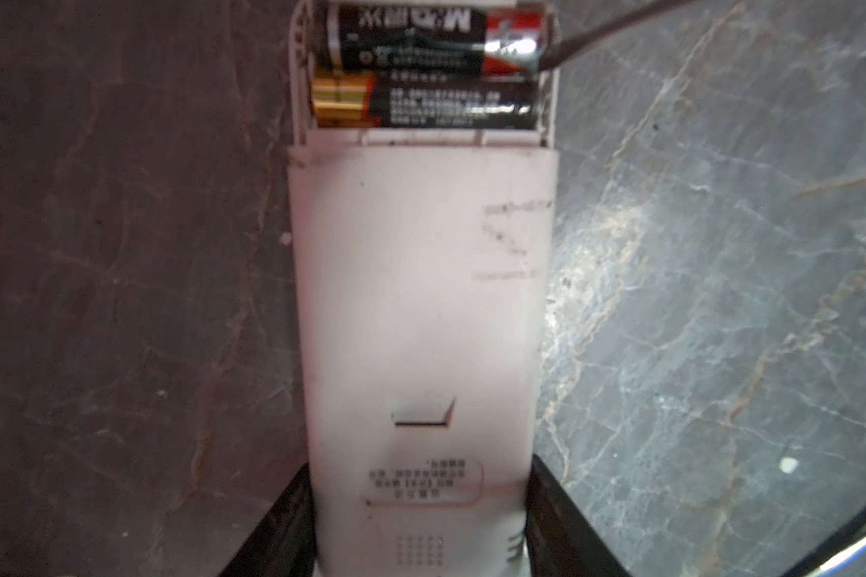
Seen from the wrist camera, the battery @ (370, 99) is offset from the fingertips by 0.8 centimeters left.
Along the tool axis, the battery @ (370, 99) sits beyond the tool tip by 1.2 centimeters.
The TCP, moving up or down in the tool frame to center on the battery @ (370, 99), needs to go 8.8 centimeters up.
